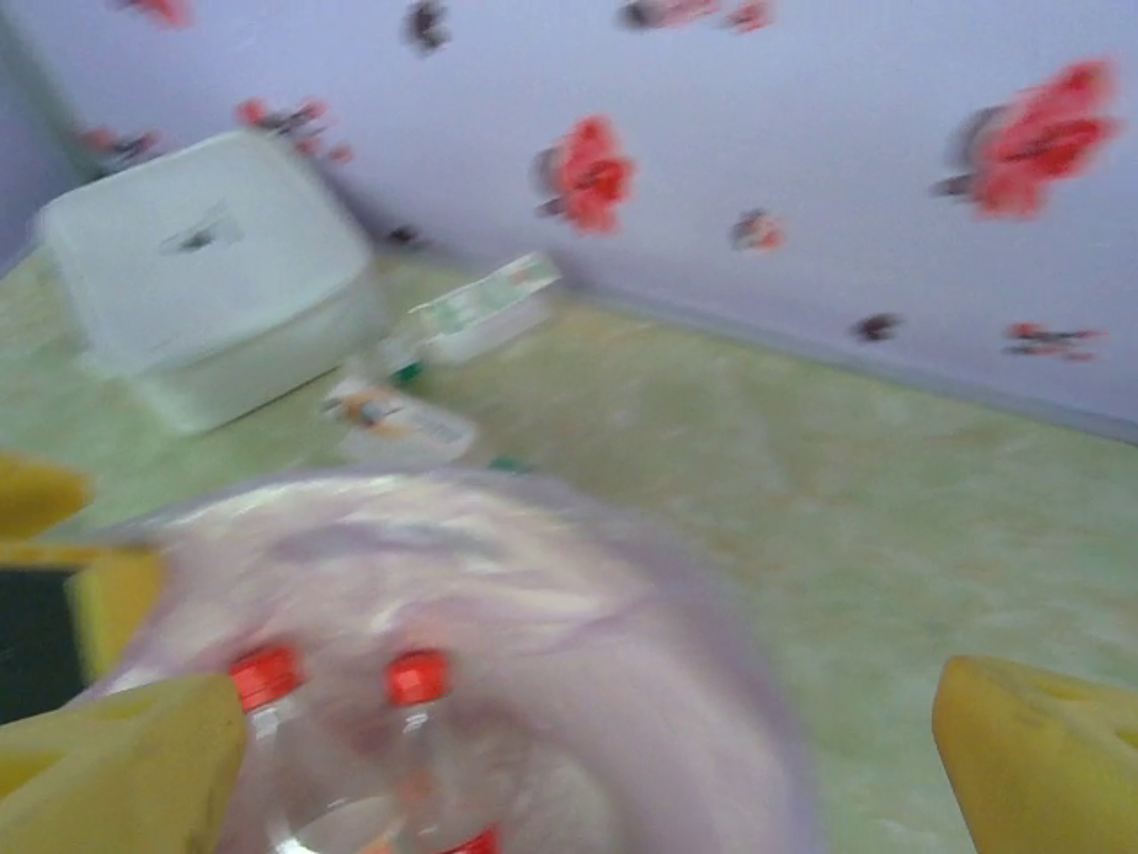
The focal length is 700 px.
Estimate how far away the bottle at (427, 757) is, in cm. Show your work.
Actual size ≈ 3.7 cm
Edges: (395, 765), (468, 749)
Size in the image = √((468 - 395)² + (765 - 749)²) = 75 px
Distance from the camera = focal length · actual size / size in the image = 700 · 3.7 / 75 = 34.5 cm
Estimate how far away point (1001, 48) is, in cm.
43.1
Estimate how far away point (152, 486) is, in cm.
56.4
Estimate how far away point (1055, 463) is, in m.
0.58
